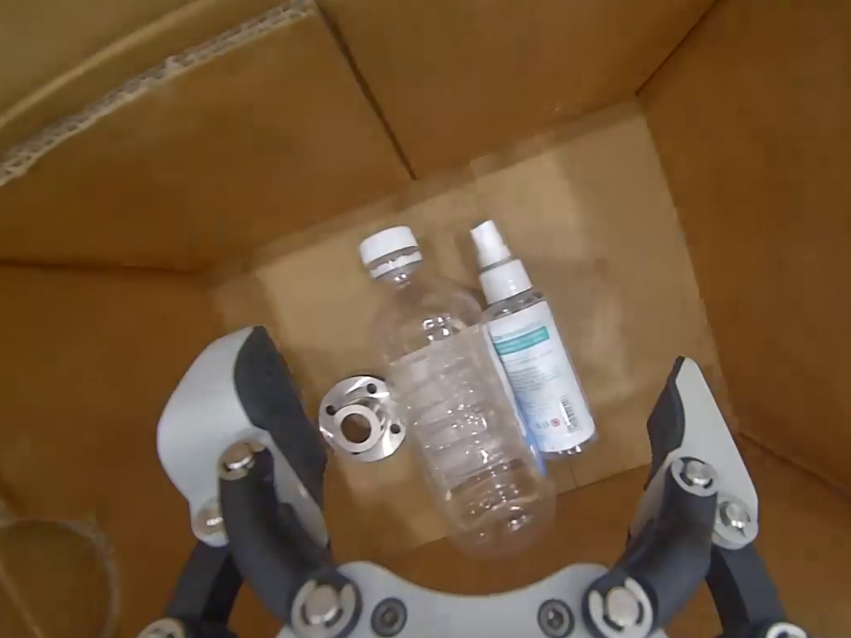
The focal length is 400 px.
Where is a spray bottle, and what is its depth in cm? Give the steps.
Location: (530, 348)
Opposite edges: (480, 223), (572, 454)
Size in pixels = √((572 − 480)² + (454 − 223)²) = 249 px
True size ≈ 12.7 cm
Distance = focal length × true size ÷ size in pixels = 400 × 12.7 ÷ 249 = 20.4 cm
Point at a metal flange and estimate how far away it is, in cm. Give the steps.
Location: (362, 425)
Opposite edges: (343, 380), (374, 461)
Size in pixels = √((374 − 343)² + (461 − 380)²) = 87 px
True size ≈ 5.2 cm
Distance = focal length × true size ÷ size in pixels = 400 × 5.2 ÷ 87 = 23.9 cm
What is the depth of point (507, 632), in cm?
5.8
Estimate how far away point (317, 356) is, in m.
0.240
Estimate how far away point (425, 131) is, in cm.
17.2
